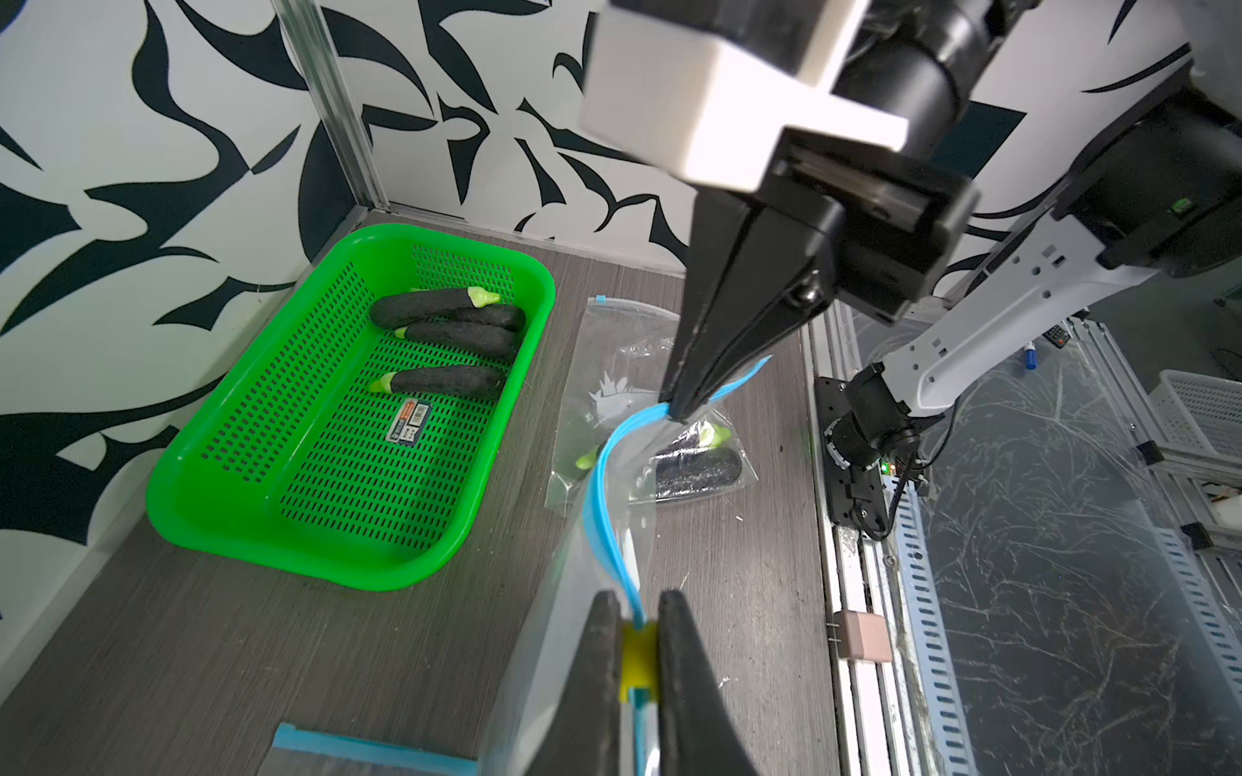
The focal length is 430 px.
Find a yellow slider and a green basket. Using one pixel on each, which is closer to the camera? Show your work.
Yellow slider: at (639, 656), depth ≈ 8.2 cm
Green basket: at (201, 483), depth ≈ 37.4 cm
Compare the depths: 8.2 < 37.4
Answer: yellow slider
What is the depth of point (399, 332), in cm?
54.7
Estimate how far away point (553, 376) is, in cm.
57.7
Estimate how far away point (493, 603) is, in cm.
42.8
